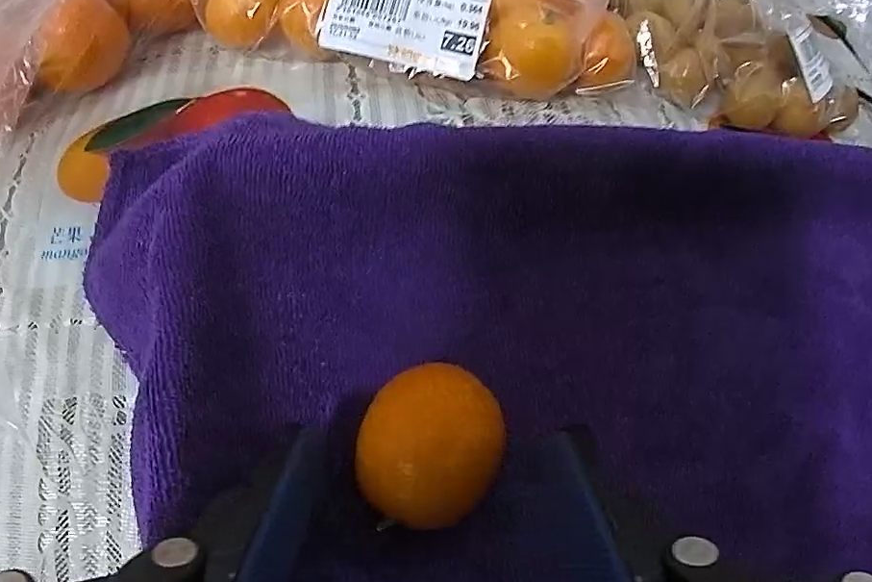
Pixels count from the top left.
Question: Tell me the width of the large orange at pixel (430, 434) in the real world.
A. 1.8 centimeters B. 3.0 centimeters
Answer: B

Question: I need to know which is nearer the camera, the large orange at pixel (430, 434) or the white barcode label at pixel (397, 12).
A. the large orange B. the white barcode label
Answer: A

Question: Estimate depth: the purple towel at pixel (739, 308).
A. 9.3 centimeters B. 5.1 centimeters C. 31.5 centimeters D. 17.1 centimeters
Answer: D

